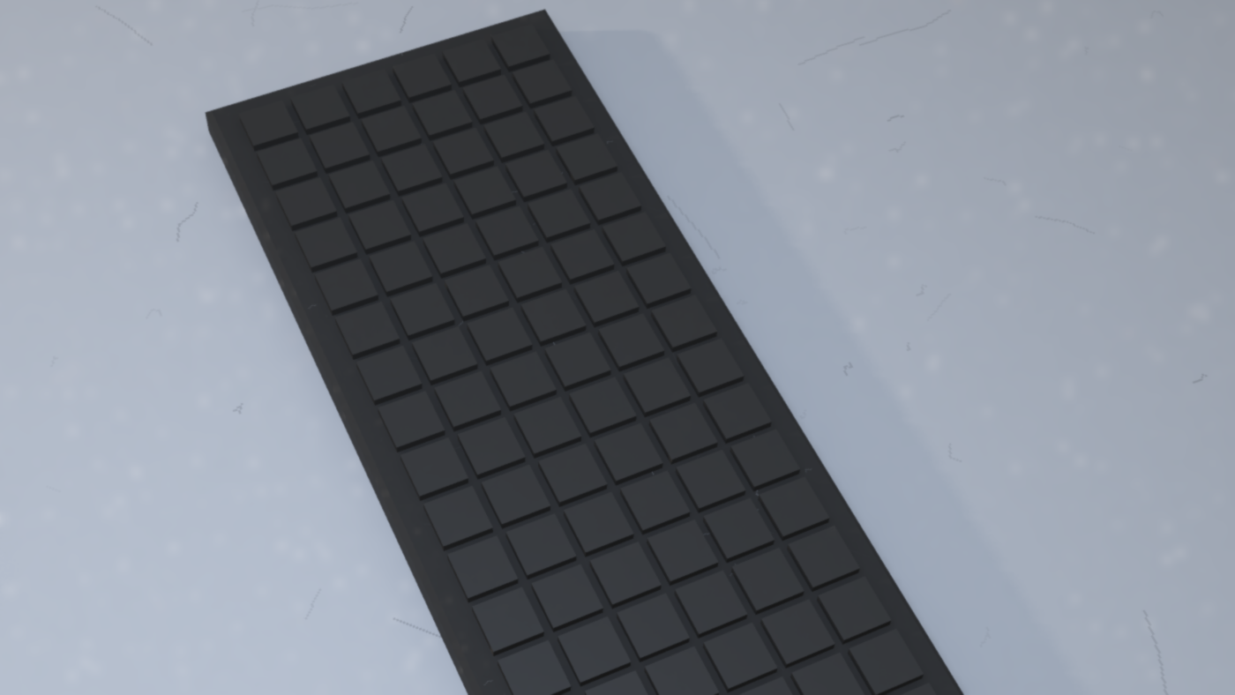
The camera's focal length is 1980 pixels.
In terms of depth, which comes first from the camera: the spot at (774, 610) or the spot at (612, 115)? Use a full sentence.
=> Measured from the camera, the closer of the spot at (774, 610) and the spot at (612, 115) is the spot at (774, 610).
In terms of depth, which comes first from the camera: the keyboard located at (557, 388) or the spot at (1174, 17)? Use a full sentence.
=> Measured from the camera, the closer of the keyboard located at (557, 388) and the spot at (1174, 17) is the keyboard located at (557, 388).
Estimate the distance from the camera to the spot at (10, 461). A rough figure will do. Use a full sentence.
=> The distance between the lens and the spot at (10, 461) is 62 centimeters.
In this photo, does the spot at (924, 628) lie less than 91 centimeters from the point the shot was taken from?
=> yes
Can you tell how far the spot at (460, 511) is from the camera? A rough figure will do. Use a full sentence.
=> The image puts the spot at (460, 511) at a depth of 60 centimeters.
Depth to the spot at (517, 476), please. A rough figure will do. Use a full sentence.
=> The range from the camera to the spot at (517, 476) is 61 centimeters.
